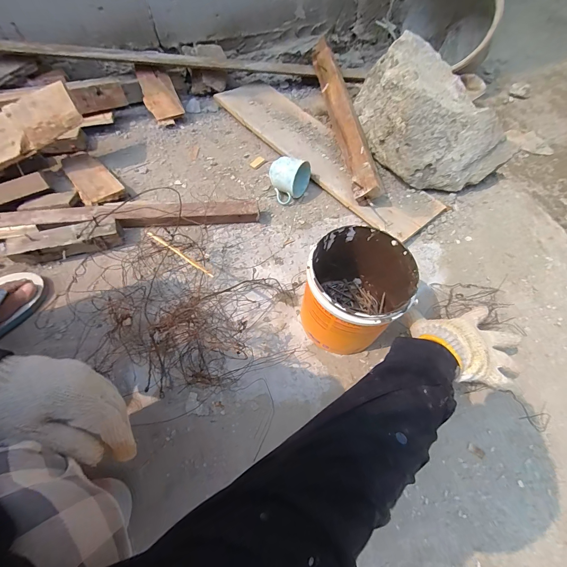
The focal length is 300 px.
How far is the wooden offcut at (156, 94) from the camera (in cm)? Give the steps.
Edge pixels: (143, 65), (169, 124)
Physical size ≈ 17.6 cm
Size in the image = √((169 - 143)² + (124 - 65)²) = 64 px
Distance from the camera = focal length · physical size / size in the image = 300 · 17.6 / 64 = 82.5 cm
